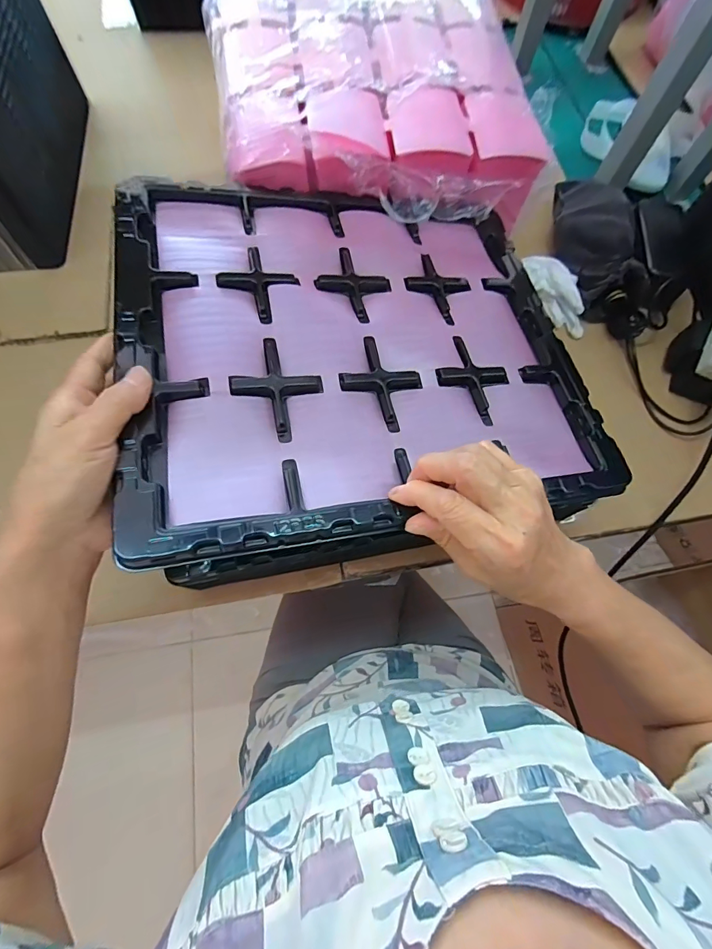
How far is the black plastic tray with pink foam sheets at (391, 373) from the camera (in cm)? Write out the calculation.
Opposite edges: (116, 464), (629, 467)
Actual size: about 42.2 cm
Size in the image = sqrt((629 - 116)^2 + (467 - 464)^2) = 513 px
Focal length: about 410 px
Distance = focal length * actual size / size in the image = 410 * 42.2 / 513 = 33.7 cm
